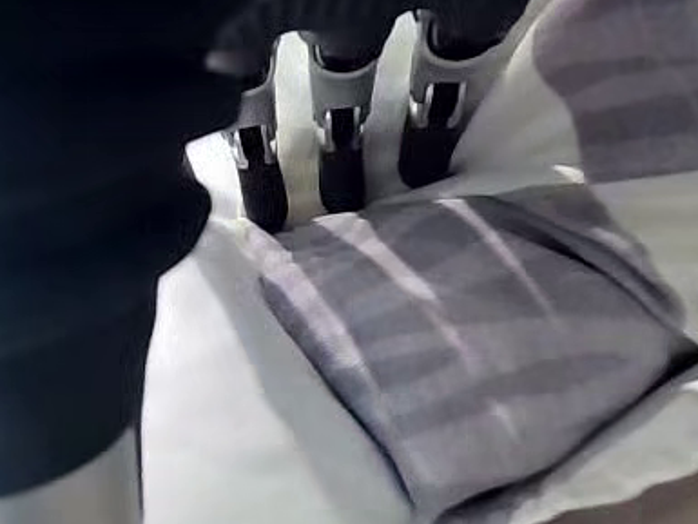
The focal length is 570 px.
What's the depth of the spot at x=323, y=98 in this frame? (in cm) 16.5 centimetres
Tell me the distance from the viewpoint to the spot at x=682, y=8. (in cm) 14.4 centimetres
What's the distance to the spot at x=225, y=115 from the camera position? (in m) 0.066 metres
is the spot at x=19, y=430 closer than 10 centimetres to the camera Yes
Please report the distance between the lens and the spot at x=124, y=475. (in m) 0.074 metres
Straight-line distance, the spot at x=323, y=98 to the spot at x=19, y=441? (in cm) 12.7 centimetres
